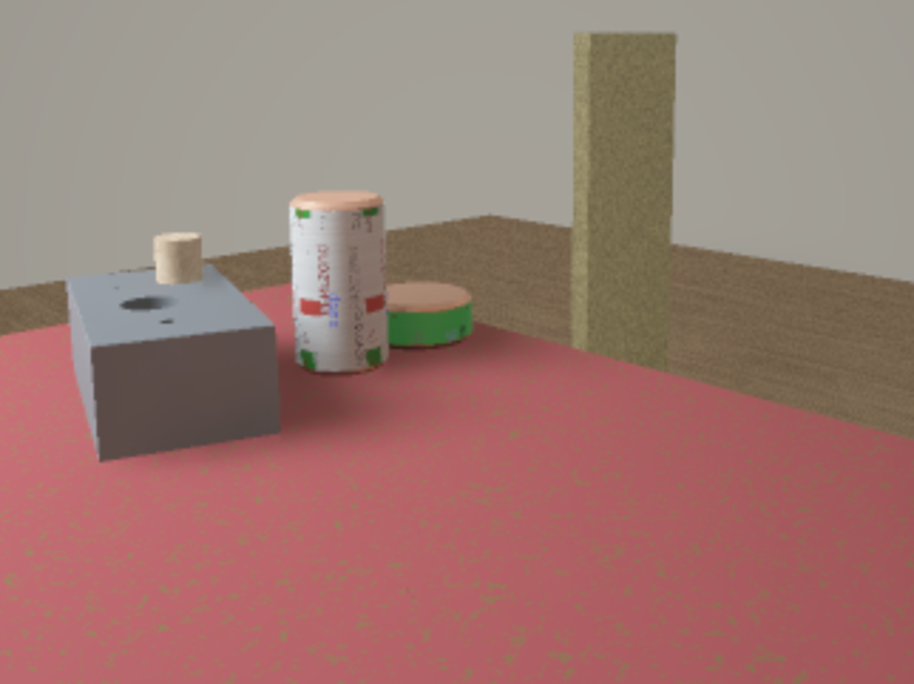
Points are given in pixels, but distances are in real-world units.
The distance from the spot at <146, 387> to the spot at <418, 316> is 9.6 inches.
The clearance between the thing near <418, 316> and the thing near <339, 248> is 0.5 inches.
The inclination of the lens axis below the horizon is 16 degrees.
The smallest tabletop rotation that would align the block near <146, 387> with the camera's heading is 23 degrees.
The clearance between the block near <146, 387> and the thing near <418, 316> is 4.3 inches.
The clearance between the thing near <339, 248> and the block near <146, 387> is 1.7 inches.
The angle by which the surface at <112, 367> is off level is 90 degrees.
